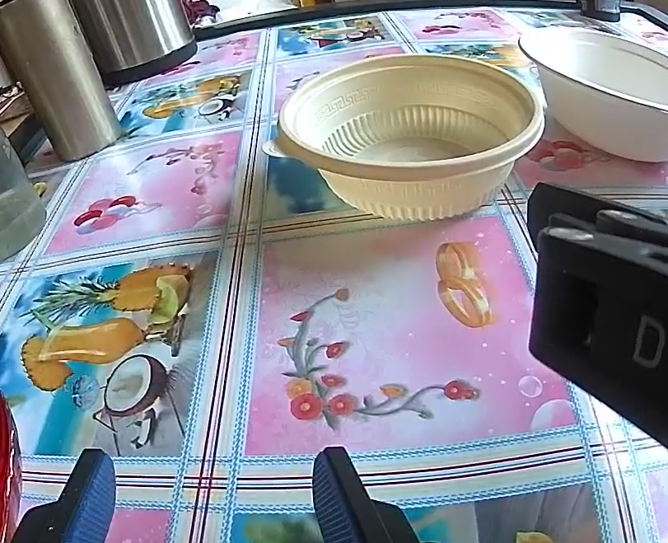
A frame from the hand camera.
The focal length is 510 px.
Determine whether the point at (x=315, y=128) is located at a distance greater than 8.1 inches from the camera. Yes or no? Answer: Yes
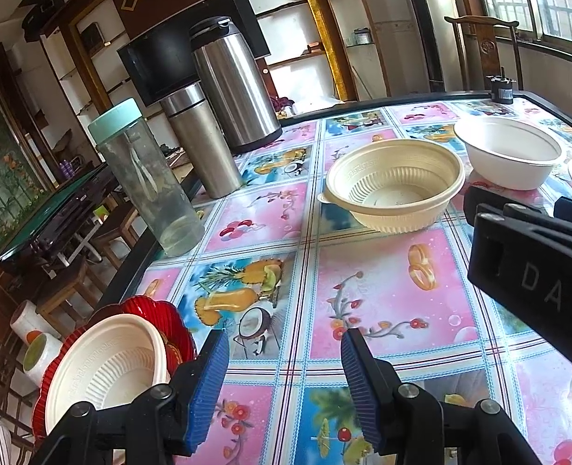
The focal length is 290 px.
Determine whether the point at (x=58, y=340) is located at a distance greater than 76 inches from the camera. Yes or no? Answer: No
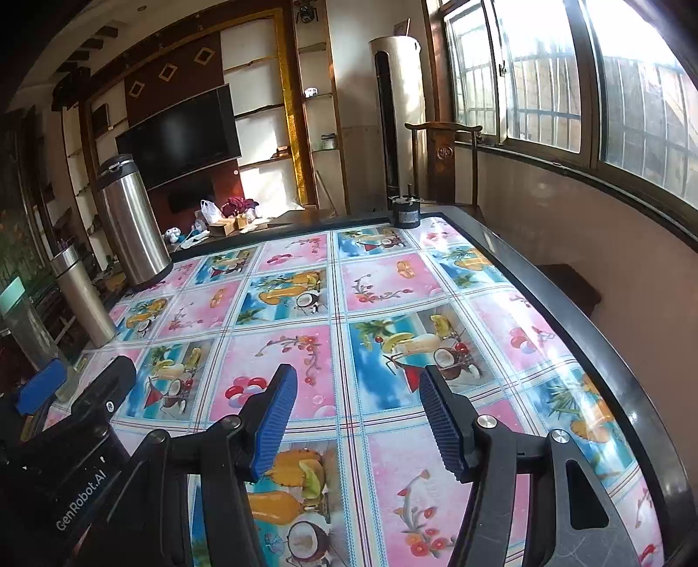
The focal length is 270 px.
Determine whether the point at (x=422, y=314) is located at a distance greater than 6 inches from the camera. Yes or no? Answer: Yes
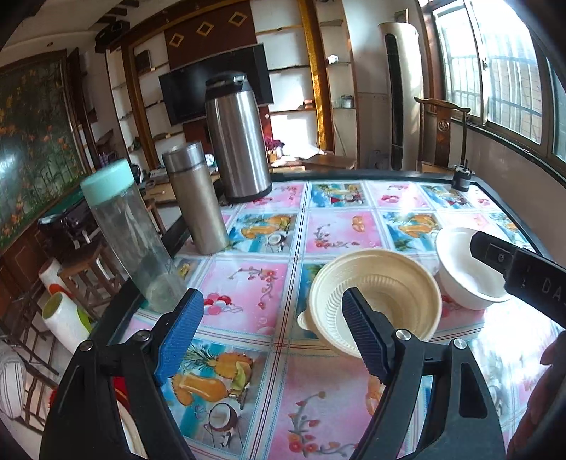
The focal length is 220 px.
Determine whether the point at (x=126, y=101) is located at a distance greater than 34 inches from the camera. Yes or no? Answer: Yes
